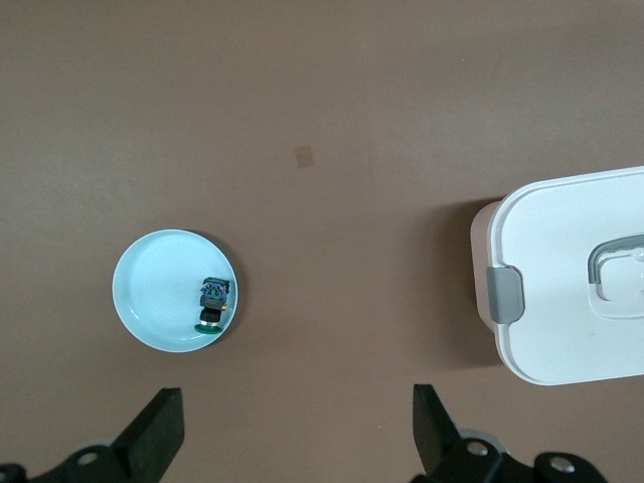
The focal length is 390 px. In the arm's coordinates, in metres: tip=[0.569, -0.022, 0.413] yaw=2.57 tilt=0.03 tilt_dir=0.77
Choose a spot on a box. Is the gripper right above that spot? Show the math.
Box: pixel (574, 292)
Where the gripper would land: (320, 253)
Gap right in the picture: about 0.287 m
Gap up in the picture: about -0.028 m
Picture right, in the arm's axes = (cos(yaw), sin(yaw)) = (cos(2.57), sin(2.57)) = (-0.841, 0.541)
Picture up, in the arm's axes = (-sin(yaw), cos(yaw)) = (-0.541, -0.841)
Move = gap right * picture right + gap up * picture up = 0.287 * (-0.841, 0.541) + (-0.028) * (-0.541, -0.841) = (-0.226, 0.179) m
Target = tip + move = (0.569, -0.022) + (-0.226, 0.179) = (0.343, 0.157) m
Distance to move = sqrt((-0.226)^2 + 0.179^2) = 0.288 m
Lined up (within 0.02 m)? 0.288 >= 0.02, so no
